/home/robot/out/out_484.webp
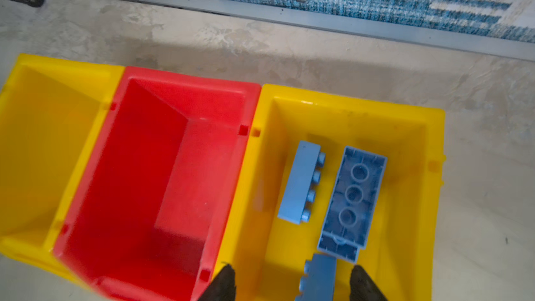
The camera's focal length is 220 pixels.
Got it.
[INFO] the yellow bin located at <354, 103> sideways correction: Right by 4.0 cm.
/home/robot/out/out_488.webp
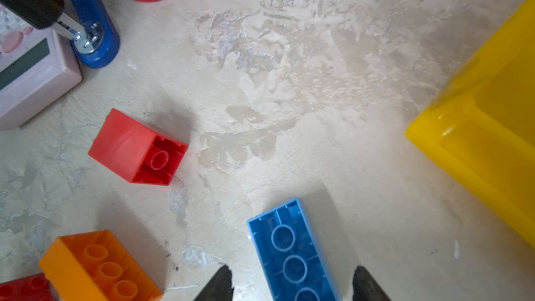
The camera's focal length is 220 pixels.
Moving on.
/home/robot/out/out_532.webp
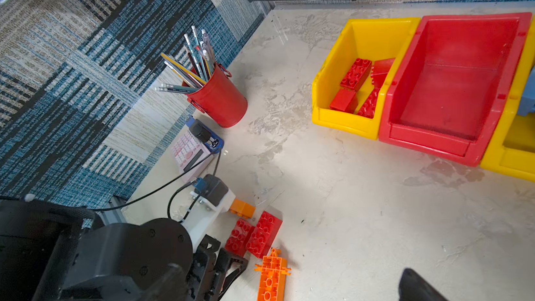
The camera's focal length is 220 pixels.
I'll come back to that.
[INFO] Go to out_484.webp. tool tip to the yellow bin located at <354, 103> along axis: 8.1 cm.
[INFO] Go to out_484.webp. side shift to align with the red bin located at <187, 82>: Left by 8.3 cm.
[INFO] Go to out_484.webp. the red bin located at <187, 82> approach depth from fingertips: 11.2 cm.
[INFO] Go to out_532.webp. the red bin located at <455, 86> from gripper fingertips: 39.0 cm.
